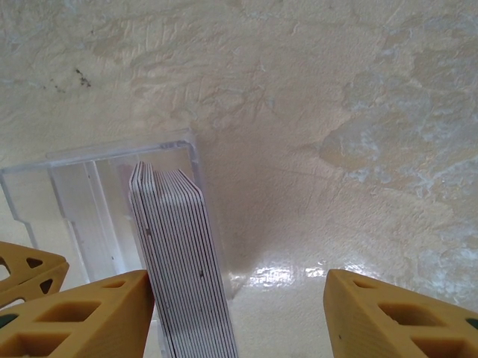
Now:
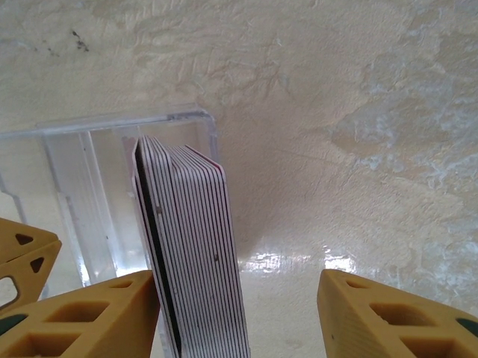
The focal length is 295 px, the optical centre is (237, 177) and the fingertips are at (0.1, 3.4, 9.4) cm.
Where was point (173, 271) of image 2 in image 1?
[164, 286]
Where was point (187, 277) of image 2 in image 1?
[176, 292]
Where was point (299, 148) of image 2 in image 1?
[289, 164]
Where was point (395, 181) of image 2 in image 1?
[384, 192]
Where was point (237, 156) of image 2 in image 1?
[231, 176]
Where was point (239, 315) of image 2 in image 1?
[225, 324]
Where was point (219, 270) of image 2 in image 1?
[204, 285]
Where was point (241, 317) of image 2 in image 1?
[227, 325]
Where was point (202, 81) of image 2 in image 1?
[195, 108]
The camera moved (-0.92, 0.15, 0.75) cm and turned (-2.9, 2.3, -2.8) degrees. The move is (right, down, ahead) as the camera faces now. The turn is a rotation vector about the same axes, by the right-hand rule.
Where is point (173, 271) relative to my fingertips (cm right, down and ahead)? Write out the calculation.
Match in image 1: (164, 286)
Lens distortion: small
With the camera's turn undone = (164, 286) rotated by (2.9, -2.3, 2.8) degrees = (148, 266)
Disparity in x = 148 − 173 = -25 px
Pixels from centre = 148 − 237 = -89 px
Depth = (focal length × move right − pixels from centre × move ahead) / disparity = (295 × (-0.92) − (-89) × 0.75) / (-25) = (-271.4 − (-66.75)) / (-25) = -204.65 / (-25) = 8.2 cm
Right of the camera = (x − centre x) × depth / focal length = (173 − 237) × 8.2 / 295 = -1.8 cm
Down from the camera = (y − centre y) × depth / focal length = (271 − 177) × 8.2 / 295 = 2.6 cm
From the fingertips = (right, down, depth) − fingertips = (-1.8, 2.6, 8.2) − (0.1, 3.4, 9.4) = (-1.9, -0.8, -1.2) cm
Would closing now pinch that exact spot? maybe
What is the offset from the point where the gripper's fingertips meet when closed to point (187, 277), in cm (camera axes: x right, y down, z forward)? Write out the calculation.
Match in image 1: (176, 292)
Lens distortion: small
With the camera's turn undone = (176, 292) rotated by (2.9, -2.3, 2.8) degrees = (160, 273)
Disparity in x = 160 − 187 = -27 px
Pixels from centre = 160 − 237 = -77 px
Depth = (focal length × move right − pixels from centre × move ahead) / disparity = (295 × (-0.92) − (-77) × 0.75) / (-27) = (-271.4 − (-57.75)) / (-27) = -213.65 / (-27) = 7.9 cm
Right of the camera = (x − centre x) × depth / focal length = (187 − 237) × 7.9 / 295 = -1.3 cm
Down from the camera = (y − centre y) × depth / focal length = (277 − 177) × 7.9 / 295 = 2.7 cm
From the fingertips = (right, down, depth) − fingertips = (-1.3, 2.7, 7.9) − (0.1, 3.4, 9.4) = (-1.4, -0.7, -1.5) cm
Would closing now pinch that exact spot? maybe
